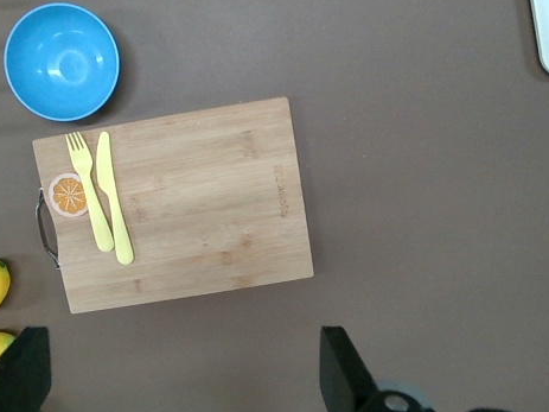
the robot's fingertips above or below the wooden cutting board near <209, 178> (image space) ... Below.
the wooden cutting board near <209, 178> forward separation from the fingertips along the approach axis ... 42.5 centimetres.
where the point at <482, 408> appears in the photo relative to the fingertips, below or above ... Below.
